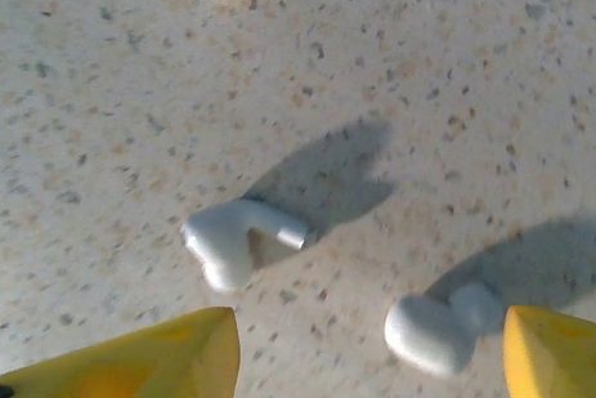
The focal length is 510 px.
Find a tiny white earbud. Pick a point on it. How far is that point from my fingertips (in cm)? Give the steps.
Where the fingertips would meet: pixel (369, 332), depth: about 9.3 cm
Tiny white earbud: pixel (430, 334), depth: about 11.6 cm
Ahead = object depth - fingertip depth = 11.6 - 9.3 = 2.3 cm
Right of the fingertips: about 1.4 cm
Down from the fingertips: about 0.9 cm
Total distance = sqrt(ahead^2 + right^2 + down^2) = sqrt(2.3^2 + 1.4^2 + 0.9^2) = 2.8 cm
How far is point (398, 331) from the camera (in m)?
0.12
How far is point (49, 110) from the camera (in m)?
0.15
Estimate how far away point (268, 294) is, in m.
0.14
